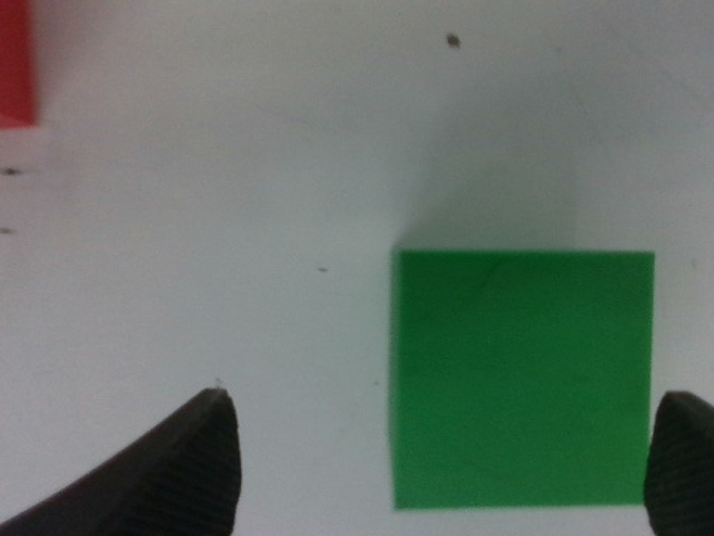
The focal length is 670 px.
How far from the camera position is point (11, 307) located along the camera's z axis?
18.3 cm

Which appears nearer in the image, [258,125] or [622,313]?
[622,313]

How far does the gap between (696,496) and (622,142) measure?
110 mm

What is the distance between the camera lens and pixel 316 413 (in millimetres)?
185

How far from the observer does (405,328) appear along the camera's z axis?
0.488 ft

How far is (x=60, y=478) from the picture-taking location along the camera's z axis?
7.32 inches

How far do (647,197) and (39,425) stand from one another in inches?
6.88

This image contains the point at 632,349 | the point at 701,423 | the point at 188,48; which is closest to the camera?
the point at 701,423

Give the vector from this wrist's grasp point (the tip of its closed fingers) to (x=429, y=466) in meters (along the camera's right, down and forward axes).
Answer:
(0.001, 0.013, 0.032)

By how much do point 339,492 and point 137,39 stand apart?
131mm

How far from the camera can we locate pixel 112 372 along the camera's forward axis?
184 mm

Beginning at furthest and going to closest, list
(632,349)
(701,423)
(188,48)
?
(188,48), (632,349), (701,423)

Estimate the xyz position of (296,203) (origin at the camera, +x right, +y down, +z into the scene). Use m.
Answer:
(-0.016, -0.017, 0.181)

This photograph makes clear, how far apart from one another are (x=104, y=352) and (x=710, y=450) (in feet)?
0.48

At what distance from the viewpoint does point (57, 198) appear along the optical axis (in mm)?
181

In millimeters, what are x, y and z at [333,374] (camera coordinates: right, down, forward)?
(-6, 29, 184)

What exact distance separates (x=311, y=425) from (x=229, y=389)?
0.079 ft

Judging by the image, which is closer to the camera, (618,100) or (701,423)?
(701,423)

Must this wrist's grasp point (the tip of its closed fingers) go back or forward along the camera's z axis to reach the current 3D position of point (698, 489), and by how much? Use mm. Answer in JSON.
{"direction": "back", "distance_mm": 21}

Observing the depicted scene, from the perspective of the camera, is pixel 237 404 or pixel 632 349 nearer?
pixel 632 349

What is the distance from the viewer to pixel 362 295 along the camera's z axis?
183mm

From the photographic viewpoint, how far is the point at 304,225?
18.2 cm

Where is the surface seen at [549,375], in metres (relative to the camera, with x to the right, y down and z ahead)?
(0.042, 0.023, 0.144)

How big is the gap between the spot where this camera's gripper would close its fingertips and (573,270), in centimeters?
5.7

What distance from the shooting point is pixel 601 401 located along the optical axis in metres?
0.15

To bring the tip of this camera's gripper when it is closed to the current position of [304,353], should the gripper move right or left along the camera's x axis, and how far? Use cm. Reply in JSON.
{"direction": "left", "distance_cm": 2.9}
